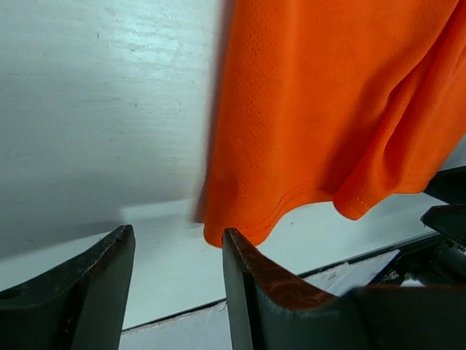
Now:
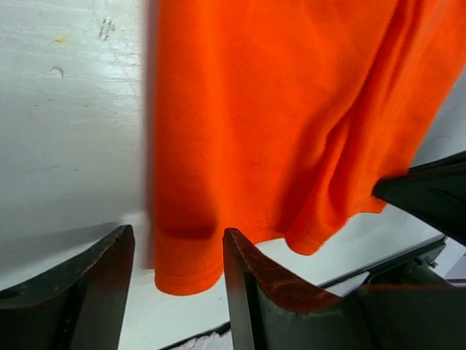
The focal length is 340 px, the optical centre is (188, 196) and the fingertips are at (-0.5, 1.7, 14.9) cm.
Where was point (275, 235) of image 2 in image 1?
[322, 198]
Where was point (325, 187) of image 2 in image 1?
[382, 146]
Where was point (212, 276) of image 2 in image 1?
[264, 230]
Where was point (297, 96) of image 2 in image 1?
[367, 45]
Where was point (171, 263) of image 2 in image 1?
[224, 216]
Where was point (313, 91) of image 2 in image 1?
[384, 40]
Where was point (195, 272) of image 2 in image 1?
[247, 226]
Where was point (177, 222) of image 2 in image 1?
[235, 173]
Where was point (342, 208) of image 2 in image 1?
[398, 169]
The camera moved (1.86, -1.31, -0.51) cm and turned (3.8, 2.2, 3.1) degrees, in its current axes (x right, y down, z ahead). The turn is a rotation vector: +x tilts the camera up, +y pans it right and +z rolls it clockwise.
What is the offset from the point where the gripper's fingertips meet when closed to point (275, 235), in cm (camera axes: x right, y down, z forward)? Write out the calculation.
Same point in image 1: (322, 198)
Lens distortion: small
With the camera's turn undone = (322, 198) rotated by (-3.8, -2.2, -3.1) degrees = (308, 214)
Disparity in x = 308 - 275 = 33 px
Pixels from centre = 308 - 188 = 120 px
Depth = (focal length * move right - pixels from centre * move ahead) / disparity = (340 * 1.86 - 120 * (-0.51)) / 33 = (632.4 - (-61.2)) / 33 = 693.6 / 33 = 21.0 cm
Right of the camera = (x - centre x) * depth / focal length = (275 - 188) * 21.0 / 340 = 5.4 cm
Down from the camera = (y - centre y) * depth / focal length = (235 - 196) * 21.0 / 340 = 2.4 cm
Offset = (right, down, depth) - fingertips = (5.4, 2.4, 21.0) - (-0.5, 1.7, 14.9) = (5.9, 0.7, 6.1) cm
Between the fingers? no
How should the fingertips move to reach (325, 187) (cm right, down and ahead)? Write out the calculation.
Same point in image 1: (382, 146)
Lens distortion: small
With the camera's turn undone = (382, 146) rotated by (-3.8, -2.2, -3.1) degrees = (361, 160)
Disparity in x = 361 - 325 = 36 px
Pixels from centre = 361 - 188 = 173 px
Depth = (focal length * move right - pixels from centre * move ahead) / disparity = (340 * 1.86 - 173 * (-0.51)) / 36 = (632.4 - (-88.23)) / 36 = 720.63 / 36 = 20.0 cm
Right of the camera = (x - centre x) * depth / focal length = (325 - 188) * 20.0 / 340 = 8.1 cm
Down from the camera = (y - centre y) * depth / focal length = (187 - 196) * 20.0 / 340 = -0.5 cm
Offset = (right, down, depth) - fingertips = (8.1, -0.5, 20.0) - (-0.5, 1.7, 14.9) = (8.6, -2.2, 5.1) cm
Between the fingers? no
